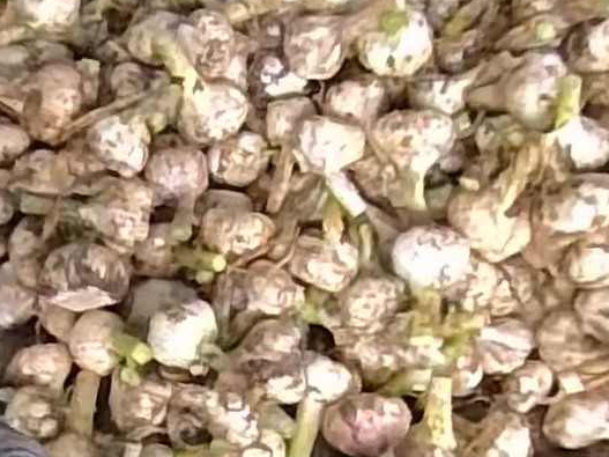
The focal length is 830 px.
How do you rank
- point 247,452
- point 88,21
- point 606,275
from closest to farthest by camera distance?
point 247,452
point 606,275
point 88,21

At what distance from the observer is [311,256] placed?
640mm

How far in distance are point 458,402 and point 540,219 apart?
0.164 m

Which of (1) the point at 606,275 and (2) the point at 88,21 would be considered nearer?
(1) the point at 606,275

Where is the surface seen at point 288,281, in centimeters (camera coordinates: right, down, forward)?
(-1.4, 4.0, 63.1)

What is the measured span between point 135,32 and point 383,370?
0.347 m

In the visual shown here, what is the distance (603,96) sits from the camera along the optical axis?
2.237 feet

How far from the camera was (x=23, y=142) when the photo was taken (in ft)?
2.122

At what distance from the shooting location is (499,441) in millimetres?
636

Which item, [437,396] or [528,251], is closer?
[437,396]

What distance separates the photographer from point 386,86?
27.65 inches

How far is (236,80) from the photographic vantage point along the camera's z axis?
0.720m

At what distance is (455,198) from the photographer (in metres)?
0.673

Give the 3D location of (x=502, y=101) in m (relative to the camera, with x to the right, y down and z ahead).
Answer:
(0.144, -0.096, 0.686)

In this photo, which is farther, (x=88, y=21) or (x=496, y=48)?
(x=88, y=21)

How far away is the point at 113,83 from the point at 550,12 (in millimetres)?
344

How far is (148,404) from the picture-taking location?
0.596 m

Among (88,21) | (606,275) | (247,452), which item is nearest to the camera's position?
(247,452)

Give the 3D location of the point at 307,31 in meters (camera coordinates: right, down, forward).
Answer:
(-0.001, -0.158, 0.692)

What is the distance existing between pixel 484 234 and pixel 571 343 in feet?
0.371

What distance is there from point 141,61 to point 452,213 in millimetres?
283

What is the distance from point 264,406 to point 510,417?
0.670 feet

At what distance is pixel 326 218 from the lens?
67.2cm
